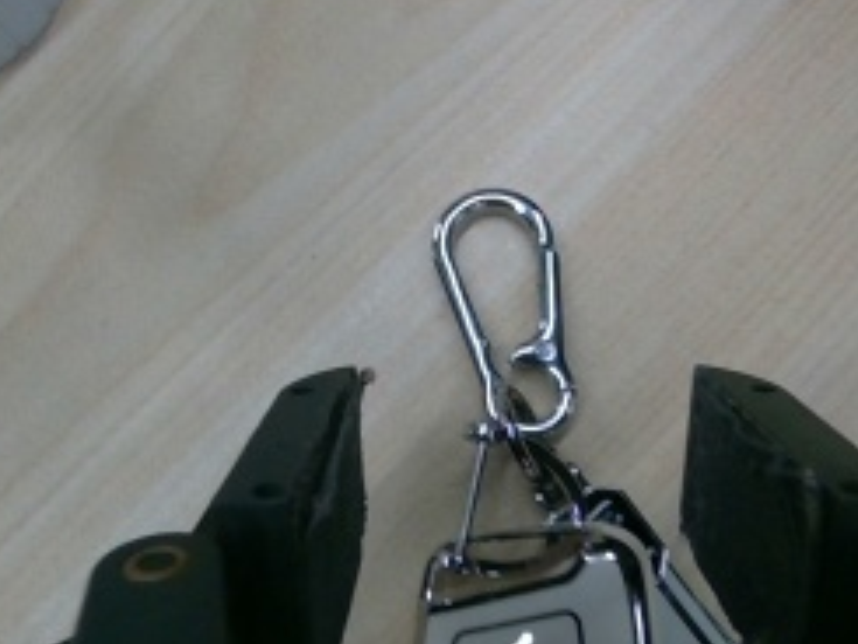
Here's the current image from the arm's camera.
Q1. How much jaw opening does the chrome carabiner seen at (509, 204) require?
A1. 1.7 cm

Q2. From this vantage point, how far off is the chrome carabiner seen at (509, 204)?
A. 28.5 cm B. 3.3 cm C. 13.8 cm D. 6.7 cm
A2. C. 13.8 cm

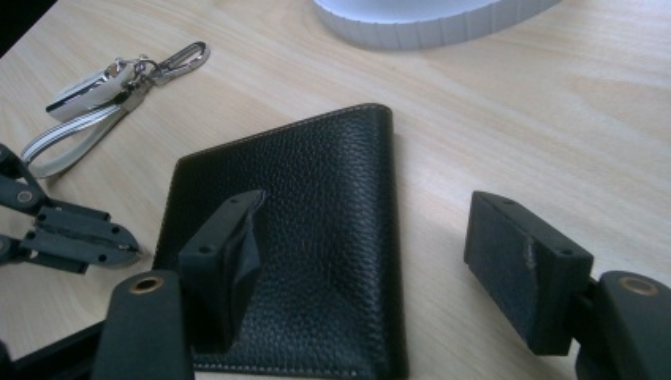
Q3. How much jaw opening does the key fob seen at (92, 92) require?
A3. 1.9 cm

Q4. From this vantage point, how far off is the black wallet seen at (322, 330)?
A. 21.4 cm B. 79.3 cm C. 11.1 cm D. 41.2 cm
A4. C. 11.1 cm

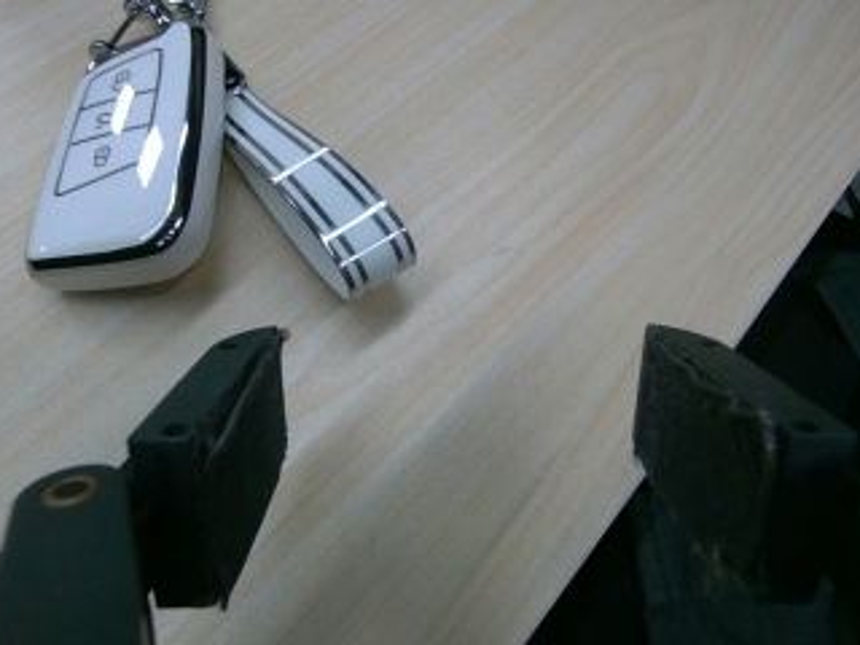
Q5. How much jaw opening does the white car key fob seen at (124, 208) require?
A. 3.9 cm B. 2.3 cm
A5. A. 3.9 cm

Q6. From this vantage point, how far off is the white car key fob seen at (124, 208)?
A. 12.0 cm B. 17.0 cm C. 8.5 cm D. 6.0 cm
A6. A. 12.0 cm

